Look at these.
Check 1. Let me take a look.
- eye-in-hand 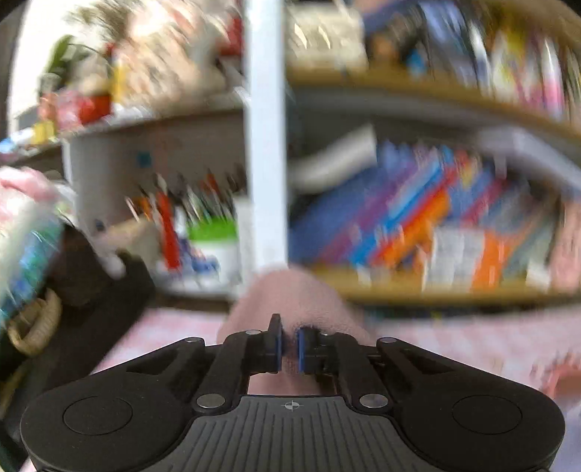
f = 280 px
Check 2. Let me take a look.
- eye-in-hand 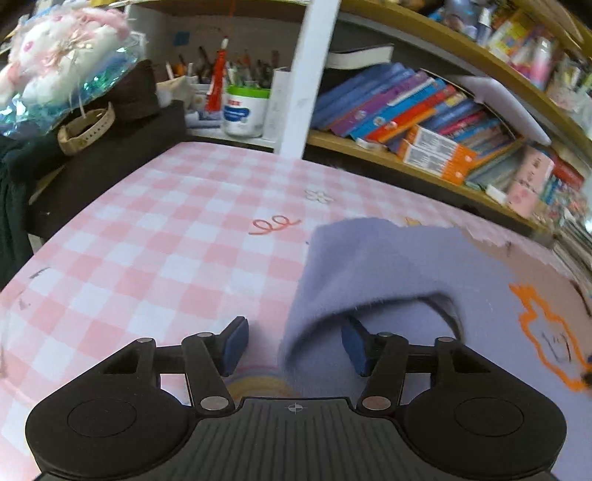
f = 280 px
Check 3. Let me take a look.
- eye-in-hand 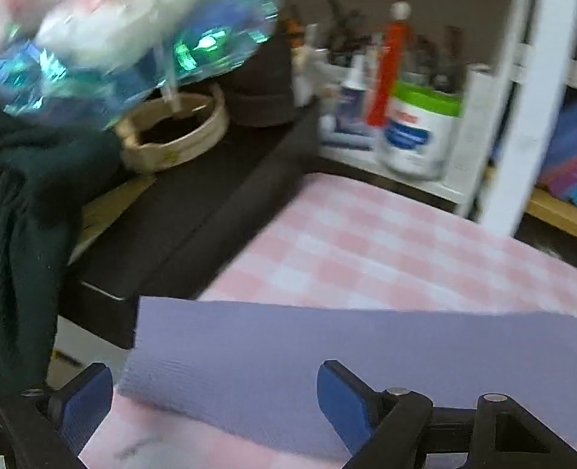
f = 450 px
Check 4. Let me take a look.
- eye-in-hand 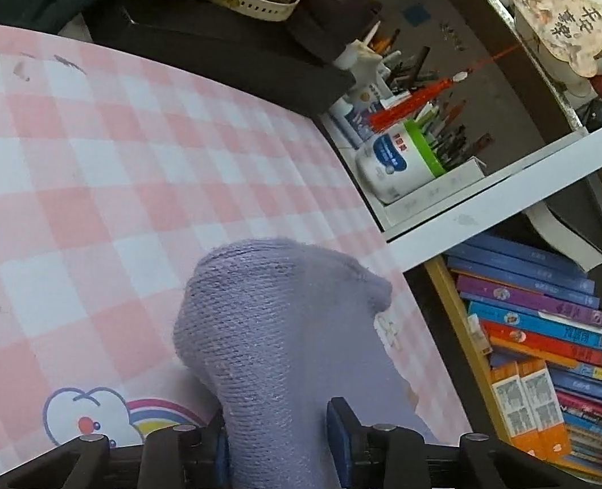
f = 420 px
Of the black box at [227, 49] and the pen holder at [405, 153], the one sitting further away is the pen holder.
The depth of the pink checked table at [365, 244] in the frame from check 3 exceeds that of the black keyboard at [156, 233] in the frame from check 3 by 3.6 in.
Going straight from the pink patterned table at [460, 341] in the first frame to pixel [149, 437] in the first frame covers 15.1 in.
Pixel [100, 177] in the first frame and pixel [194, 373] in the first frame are 24.4 in apart.
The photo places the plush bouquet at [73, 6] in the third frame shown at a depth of 10.3 in.
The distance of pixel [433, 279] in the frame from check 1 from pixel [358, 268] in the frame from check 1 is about 4.7 in.
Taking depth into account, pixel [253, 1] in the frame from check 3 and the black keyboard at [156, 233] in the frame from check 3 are 7.7 in apart.
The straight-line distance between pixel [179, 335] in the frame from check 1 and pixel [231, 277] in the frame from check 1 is 5.5 in.
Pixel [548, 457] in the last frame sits 18.6 in from the camera.
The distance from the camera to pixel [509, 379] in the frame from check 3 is 9.2 in.
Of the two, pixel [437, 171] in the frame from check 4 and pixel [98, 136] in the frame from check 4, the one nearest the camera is pixel [98, 136] in the frame from check 4.
